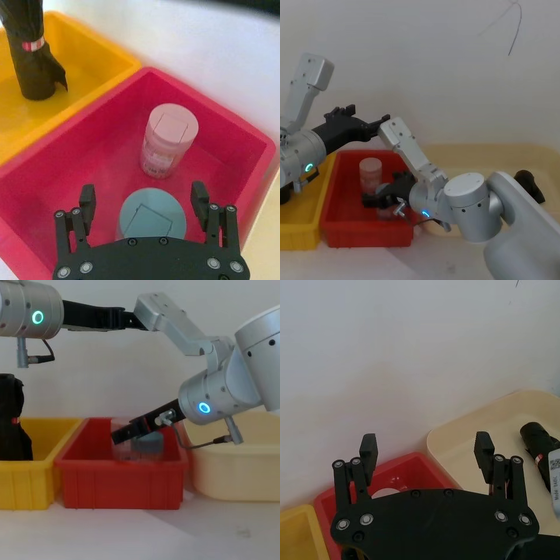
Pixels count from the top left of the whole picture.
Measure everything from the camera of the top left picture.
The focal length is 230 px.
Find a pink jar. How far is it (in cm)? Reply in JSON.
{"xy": [168, 140], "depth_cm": 21.3}
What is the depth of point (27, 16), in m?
0.227
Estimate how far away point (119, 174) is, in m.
0.274
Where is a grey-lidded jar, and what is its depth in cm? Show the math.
Position in the image: (151, 218)
Opposite edges: (120, 212), (184, 213)
Apparent span = √((184 - 120)² + (213 - 212)²) = 64 px
Actual span ≈ 4.8 cm
Distance = focal length × actual span / apparent span = 230 × 4.8 / 64 = 17.2 cm
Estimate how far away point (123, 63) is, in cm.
30.6
